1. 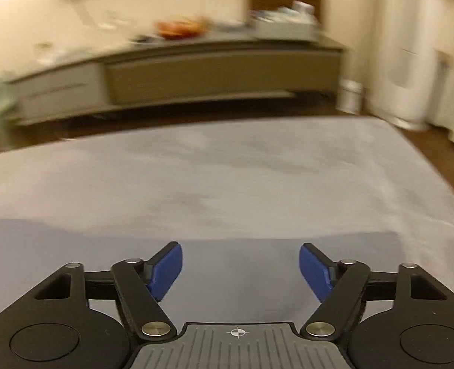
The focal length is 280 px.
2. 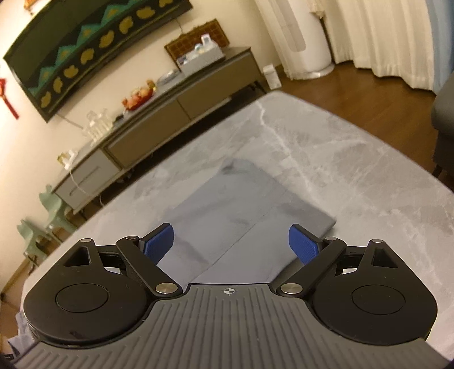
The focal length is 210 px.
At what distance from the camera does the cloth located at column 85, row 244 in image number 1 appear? Its depth is about 27.0 cm.
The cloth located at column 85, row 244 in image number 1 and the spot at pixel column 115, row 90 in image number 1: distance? It's about 119.0 cm.
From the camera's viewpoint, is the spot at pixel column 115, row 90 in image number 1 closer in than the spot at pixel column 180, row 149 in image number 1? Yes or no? no
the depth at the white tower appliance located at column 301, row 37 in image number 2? Depth: 113.8 cm.
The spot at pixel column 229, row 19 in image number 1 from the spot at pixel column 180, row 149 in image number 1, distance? Straight line: 132.7 cm.
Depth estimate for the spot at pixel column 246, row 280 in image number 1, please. Roughly 23.2 cm.
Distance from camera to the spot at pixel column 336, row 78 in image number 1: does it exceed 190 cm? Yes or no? no
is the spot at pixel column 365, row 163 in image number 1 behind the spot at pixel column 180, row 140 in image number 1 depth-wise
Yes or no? no
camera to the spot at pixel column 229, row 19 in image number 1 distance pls 138.5 cm or so.
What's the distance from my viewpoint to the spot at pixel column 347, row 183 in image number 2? Close to 24.6 cm.
